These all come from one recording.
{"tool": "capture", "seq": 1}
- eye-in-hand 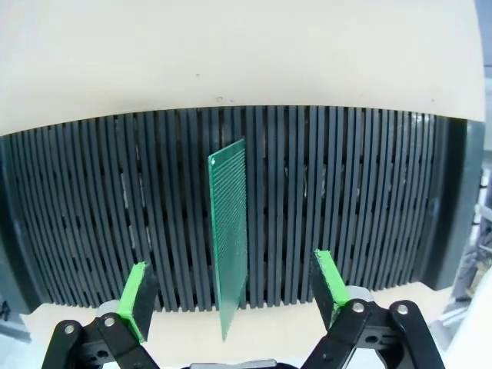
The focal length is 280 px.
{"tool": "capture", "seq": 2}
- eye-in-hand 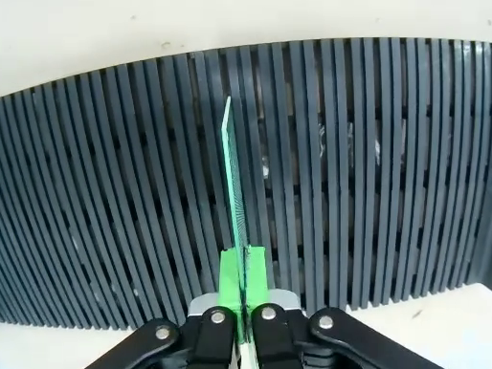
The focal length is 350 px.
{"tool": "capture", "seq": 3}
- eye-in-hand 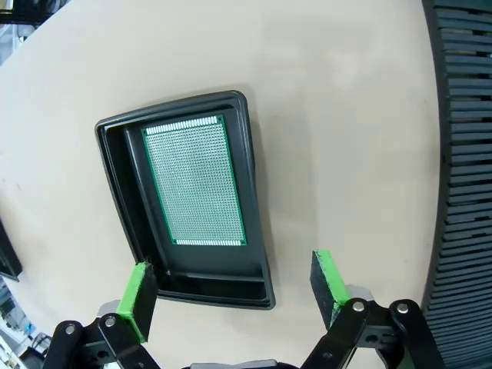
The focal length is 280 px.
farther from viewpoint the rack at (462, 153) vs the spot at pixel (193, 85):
The spot at pixel (193, 85).
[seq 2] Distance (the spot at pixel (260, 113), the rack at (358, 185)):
6.8 cm.
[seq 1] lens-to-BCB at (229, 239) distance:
17.0 cm.
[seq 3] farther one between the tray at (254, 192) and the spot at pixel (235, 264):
The spot at pixel (235, 264).
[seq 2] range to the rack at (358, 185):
18.7 cm.
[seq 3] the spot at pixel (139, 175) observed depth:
25.0 cm.
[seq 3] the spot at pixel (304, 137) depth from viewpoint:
20.2 cm.
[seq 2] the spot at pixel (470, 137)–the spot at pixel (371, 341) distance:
15.3 cm.
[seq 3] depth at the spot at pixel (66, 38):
21.6 cm.
